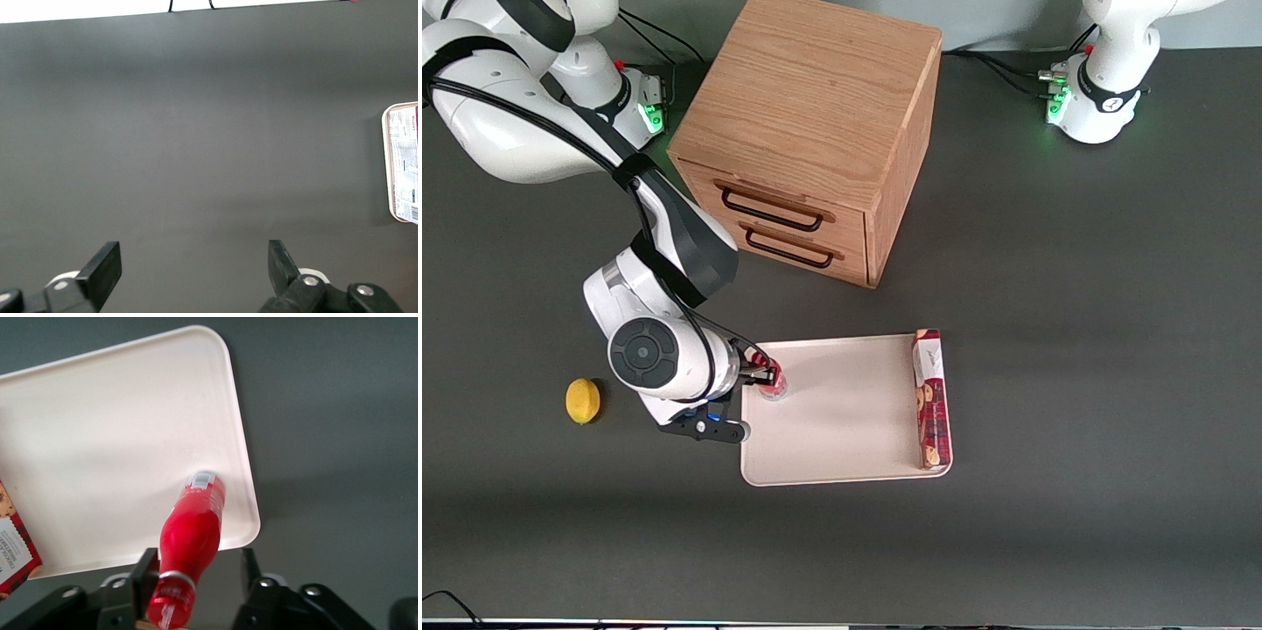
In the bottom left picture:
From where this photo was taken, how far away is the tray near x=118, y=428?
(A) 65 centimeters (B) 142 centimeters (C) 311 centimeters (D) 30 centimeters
D
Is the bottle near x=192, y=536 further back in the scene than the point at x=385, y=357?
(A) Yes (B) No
B
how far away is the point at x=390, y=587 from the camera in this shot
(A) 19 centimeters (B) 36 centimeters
B
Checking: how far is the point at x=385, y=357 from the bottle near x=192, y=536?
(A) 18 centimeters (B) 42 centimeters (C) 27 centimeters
C
